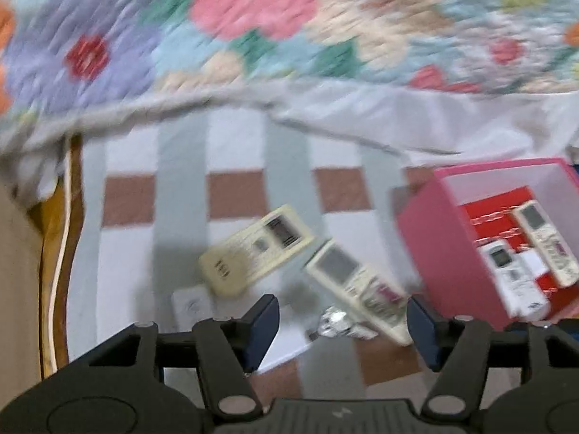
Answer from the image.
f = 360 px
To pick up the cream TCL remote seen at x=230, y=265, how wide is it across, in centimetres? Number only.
5.3
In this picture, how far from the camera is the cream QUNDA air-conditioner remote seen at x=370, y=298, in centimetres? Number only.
37.0
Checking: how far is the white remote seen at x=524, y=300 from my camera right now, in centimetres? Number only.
38.7
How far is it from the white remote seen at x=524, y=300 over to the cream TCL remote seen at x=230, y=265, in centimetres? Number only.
34.0
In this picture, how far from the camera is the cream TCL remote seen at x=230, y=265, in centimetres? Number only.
34.6
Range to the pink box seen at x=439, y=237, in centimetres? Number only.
37.4
